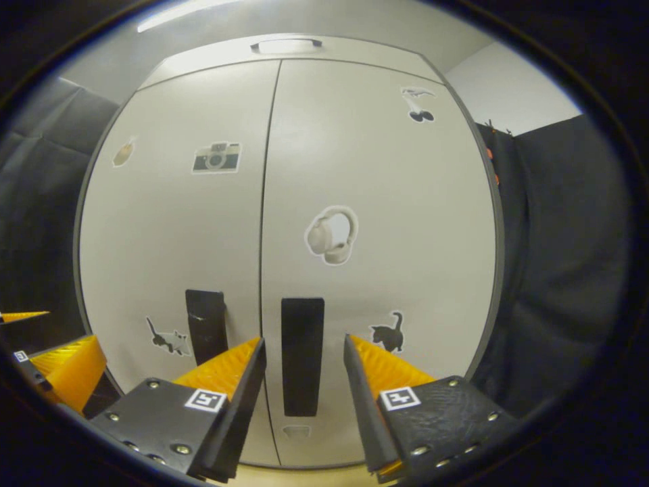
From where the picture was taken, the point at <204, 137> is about 0.148 metres away.
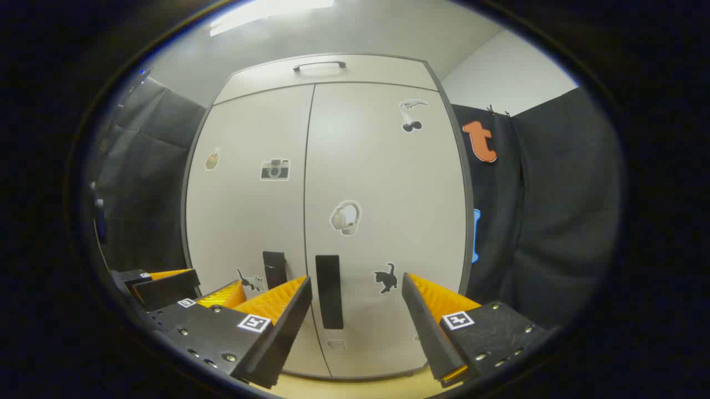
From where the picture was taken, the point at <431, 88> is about 0.233 metres away.
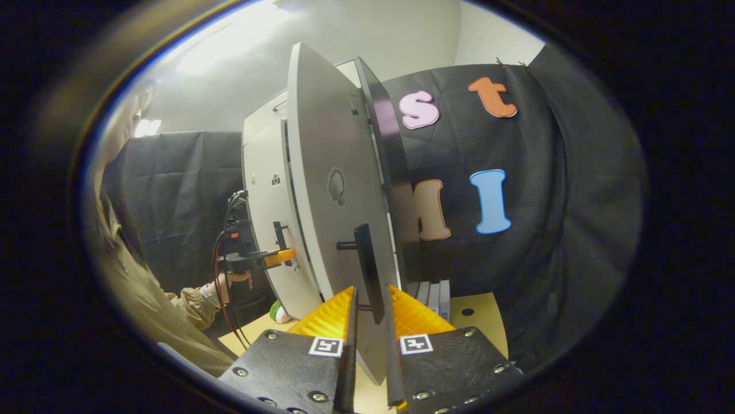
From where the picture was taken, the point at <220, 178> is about 0.673 metres away.
